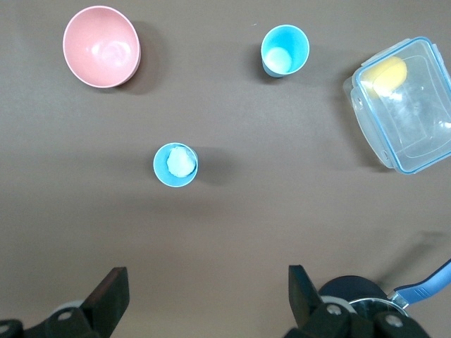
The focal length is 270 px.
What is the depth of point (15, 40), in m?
0.526
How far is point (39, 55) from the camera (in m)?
0.529
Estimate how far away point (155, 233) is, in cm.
57.6
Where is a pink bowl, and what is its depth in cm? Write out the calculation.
Position in the image: (101, 46)
Edges: (63, 46), (140, 46)
Apparent size = 140 - 63 = 77 px
Actual size ≈ 13.5 cm
Distance = focal length × actual size / apparent size = 270 × 13.5 / 77 = 47.3 cm
